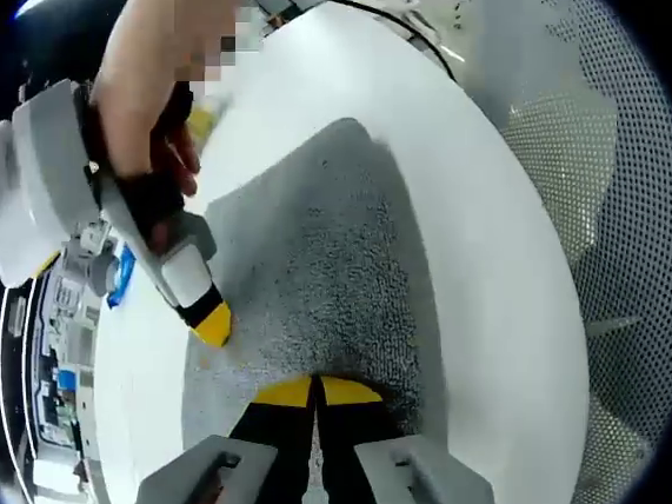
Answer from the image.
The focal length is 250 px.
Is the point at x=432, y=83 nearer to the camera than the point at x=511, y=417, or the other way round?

The point at x=511, y=417.

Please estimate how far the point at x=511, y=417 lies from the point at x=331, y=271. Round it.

5 in.

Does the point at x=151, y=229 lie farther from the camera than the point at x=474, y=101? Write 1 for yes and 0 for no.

0

